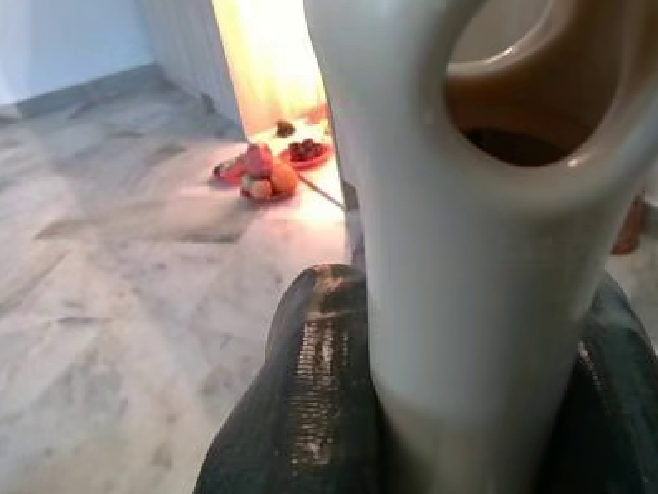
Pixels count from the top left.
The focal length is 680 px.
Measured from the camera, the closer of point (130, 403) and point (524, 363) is point (524, 363).
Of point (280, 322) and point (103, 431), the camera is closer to point (280, 322).
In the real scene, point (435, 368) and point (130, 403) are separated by 125.4cm, point to point.
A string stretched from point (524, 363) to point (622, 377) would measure 1.4cm.
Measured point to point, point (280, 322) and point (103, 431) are 120.5cm apart.
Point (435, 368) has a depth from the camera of 6.0cm.
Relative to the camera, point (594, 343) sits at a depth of 7.0cm.
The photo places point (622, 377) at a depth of 6.5cm.
